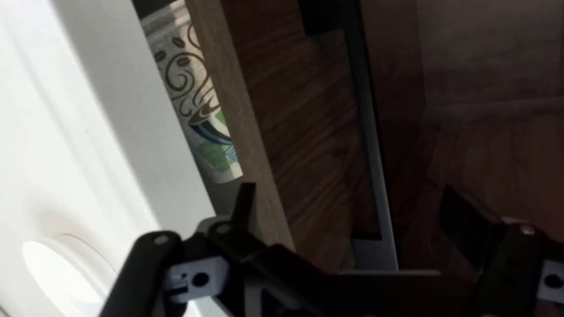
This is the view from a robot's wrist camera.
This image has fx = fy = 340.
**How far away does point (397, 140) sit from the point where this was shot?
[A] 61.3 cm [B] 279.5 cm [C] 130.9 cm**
[A] 61.3 cm

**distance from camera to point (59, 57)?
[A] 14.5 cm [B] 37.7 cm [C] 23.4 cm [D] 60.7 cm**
[A] 14.5 cm

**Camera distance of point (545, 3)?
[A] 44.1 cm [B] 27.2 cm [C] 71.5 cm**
[C] 71.5 cm

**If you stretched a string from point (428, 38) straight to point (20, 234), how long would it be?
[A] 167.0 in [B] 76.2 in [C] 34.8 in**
[C] 34.8 in

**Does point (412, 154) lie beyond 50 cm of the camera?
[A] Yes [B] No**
[A] Yes

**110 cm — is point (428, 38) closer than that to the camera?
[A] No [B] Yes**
[B] Yes

